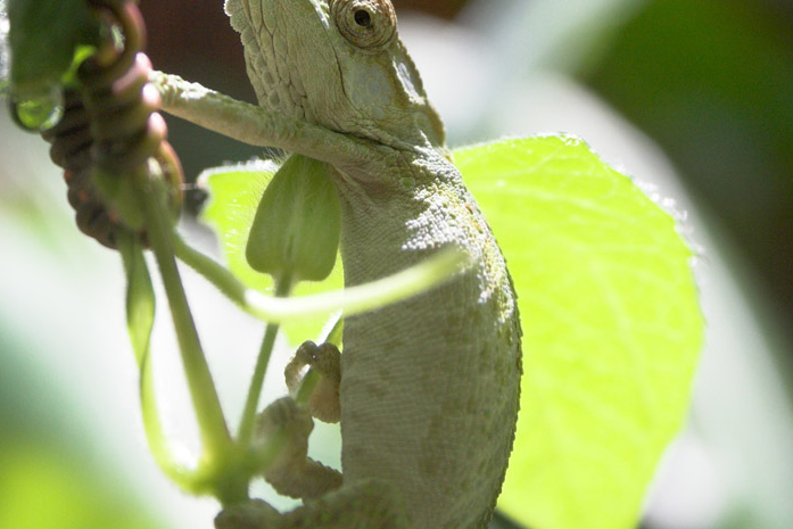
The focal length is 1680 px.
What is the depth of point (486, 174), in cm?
19.9
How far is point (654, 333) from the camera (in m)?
0.201
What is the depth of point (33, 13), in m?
0.138
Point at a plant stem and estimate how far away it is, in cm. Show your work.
Location: (184, 331)
Endpoints: (146, 179), (223, 499)
Size in the image = √((223 - 146)² + (499 - 179)²) = 329 px
Physical size ≈ 2.9 cm
Distance = focal length · physical size / size in the image = 1680 · 2.9 / 329 = 14.8 cm
